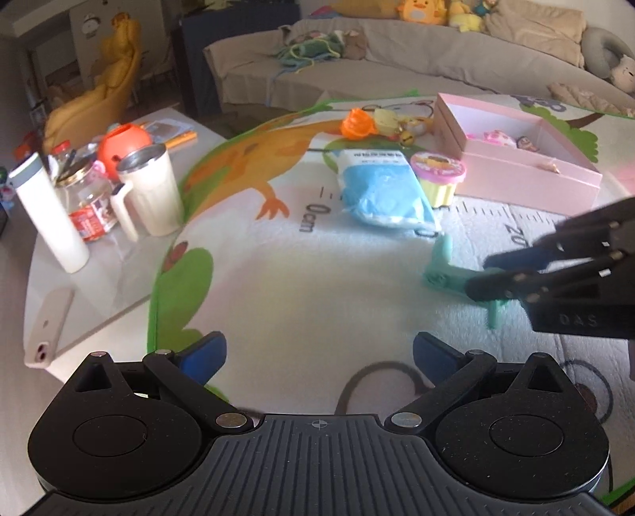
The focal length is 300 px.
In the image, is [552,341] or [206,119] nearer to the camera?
[552,341]

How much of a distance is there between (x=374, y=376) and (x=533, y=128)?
47.6cm

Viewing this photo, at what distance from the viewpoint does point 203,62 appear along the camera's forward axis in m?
1.63

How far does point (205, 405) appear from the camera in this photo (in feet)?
0.21

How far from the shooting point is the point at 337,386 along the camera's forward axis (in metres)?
0.16

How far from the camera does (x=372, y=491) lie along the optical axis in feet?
0.13

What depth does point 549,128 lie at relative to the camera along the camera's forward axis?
32.7cm

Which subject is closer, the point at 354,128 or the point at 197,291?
the point at 197,291

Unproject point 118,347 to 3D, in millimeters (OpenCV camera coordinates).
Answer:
(-259, 111, 309)

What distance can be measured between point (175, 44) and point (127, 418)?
2.55 metres

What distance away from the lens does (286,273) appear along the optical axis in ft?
0.73

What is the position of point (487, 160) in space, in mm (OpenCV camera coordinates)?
(173, -104, 254)

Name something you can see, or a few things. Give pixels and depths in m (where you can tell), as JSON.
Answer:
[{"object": "phone", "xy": [48, 322]}, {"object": "play mat", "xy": [318, 278], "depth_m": 0.219}]

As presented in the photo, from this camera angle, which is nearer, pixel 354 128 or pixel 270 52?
pixel 354 128

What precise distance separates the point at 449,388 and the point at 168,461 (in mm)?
72

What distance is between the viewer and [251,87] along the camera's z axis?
1.41 m

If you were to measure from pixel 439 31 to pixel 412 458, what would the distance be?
62.98 inches

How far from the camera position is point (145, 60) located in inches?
106.25
